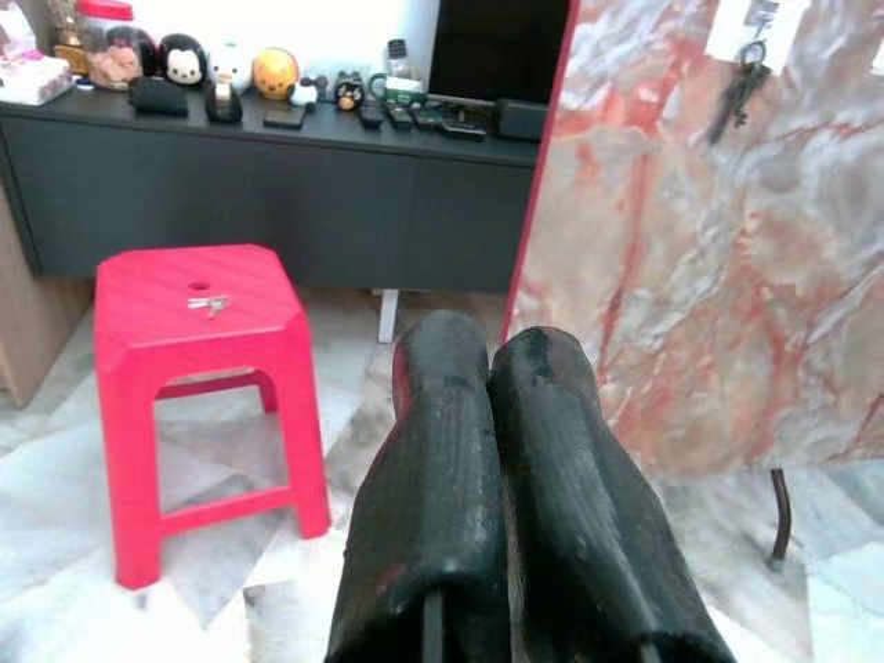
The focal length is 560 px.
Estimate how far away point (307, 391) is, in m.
0.847
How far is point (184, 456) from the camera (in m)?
1.078
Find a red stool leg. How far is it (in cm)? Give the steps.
Location: (127, 408)
Edge pixels: (110, 483), (156, 479)
Apparent size = √((156 - 110)² + (483 - 479)²) = 46 px
Physical size ≈ 6.1 cm
Depth = focal length · physical size / apparent size = 560 · 6.1 / 46 = 74.3 cm
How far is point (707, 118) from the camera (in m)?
0.631
